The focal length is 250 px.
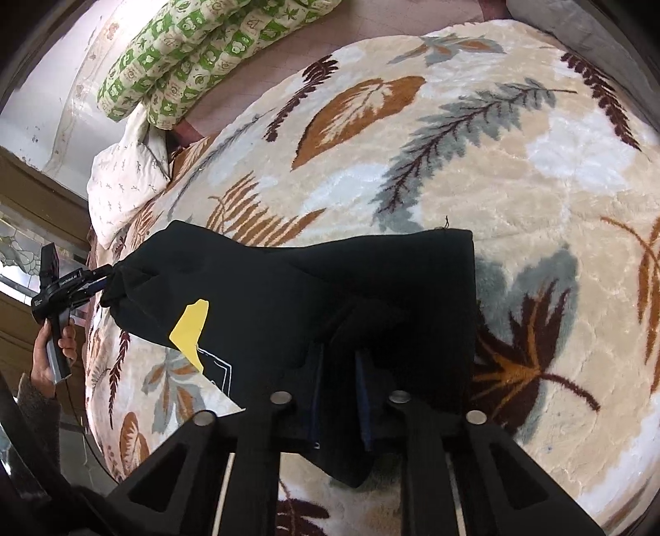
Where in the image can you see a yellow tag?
[190,327]

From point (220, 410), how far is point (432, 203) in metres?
0.215

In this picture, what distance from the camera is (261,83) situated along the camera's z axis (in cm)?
34.8

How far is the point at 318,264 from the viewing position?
0.475ft

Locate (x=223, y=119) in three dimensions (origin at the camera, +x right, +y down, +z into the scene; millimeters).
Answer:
(-235, -339, 408)

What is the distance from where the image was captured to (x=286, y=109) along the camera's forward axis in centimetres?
29.8

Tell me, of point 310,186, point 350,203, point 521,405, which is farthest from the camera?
point 310,186

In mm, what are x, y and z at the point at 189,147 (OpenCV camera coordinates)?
(-327, -300, 435)

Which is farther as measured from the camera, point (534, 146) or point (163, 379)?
point (163, 379)

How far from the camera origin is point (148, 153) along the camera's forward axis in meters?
0.384

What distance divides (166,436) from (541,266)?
34.5 centimetres

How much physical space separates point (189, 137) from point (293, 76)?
0.280 metres

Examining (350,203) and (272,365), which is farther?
(350,203)

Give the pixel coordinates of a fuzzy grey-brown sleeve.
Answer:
(39, 412)

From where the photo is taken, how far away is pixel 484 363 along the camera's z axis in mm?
103

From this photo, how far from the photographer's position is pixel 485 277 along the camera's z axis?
4.53 inches

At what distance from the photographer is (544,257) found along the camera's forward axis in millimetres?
100

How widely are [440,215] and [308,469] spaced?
0.172 m

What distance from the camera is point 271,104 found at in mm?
341

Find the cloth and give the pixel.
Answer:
(158, 275)
